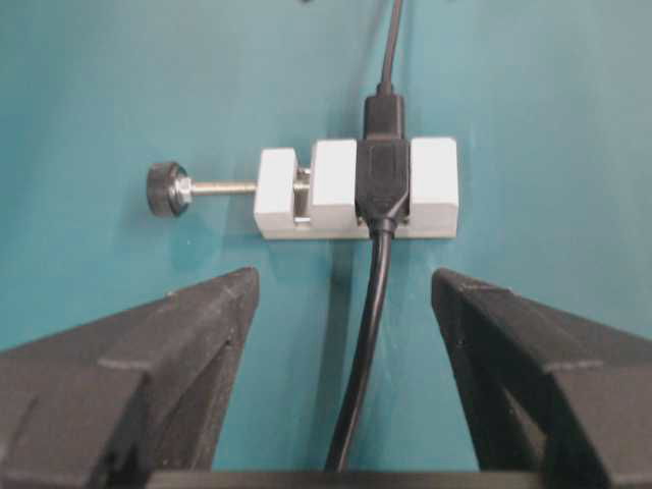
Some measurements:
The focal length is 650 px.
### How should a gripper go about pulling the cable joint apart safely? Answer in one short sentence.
Grip the rigid plug housing rather than the thin cable, and pull straight along its axis.

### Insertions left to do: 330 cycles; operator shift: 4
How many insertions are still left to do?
330 cycles

### Compute the depth of the point at (383, 183) in camera coordinates. Report lengths in meters. No need to be exact. Digits only.
0.20

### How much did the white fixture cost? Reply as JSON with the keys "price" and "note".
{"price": null, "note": "The price can't be told from the photo."}

### Which is the closer of the two, pixel (136, 207) or pixel (254, 31)?
pixel (136, 207)

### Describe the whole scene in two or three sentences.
A white clamp-like fixture sits on a teal surface, holding a black cable connection between its blocks. A threaded rod with a dark round knob sticks out of its left side. Two dark gripper fingers reach in from the lower left and lower right.

